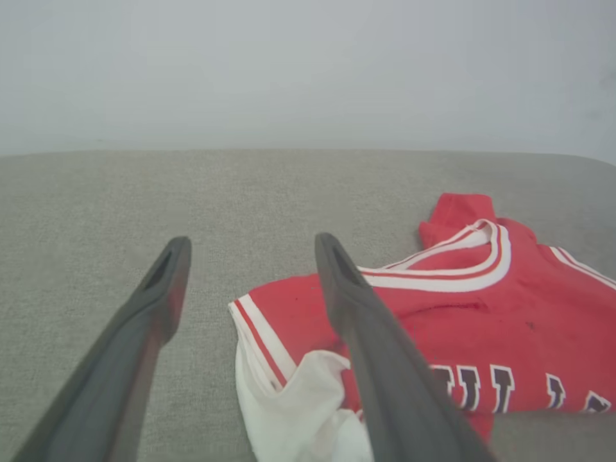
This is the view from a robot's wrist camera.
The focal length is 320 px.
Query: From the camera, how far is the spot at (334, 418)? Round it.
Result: about 16cm
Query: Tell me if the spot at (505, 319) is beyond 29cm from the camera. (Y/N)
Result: N
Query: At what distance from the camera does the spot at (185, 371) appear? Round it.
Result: about 19cm
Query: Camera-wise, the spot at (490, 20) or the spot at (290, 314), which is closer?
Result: the spot at (290, 314)
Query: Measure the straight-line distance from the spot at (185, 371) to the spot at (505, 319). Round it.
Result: about 20cm
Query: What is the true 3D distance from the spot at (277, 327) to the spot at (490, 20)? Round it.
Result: about 63cm
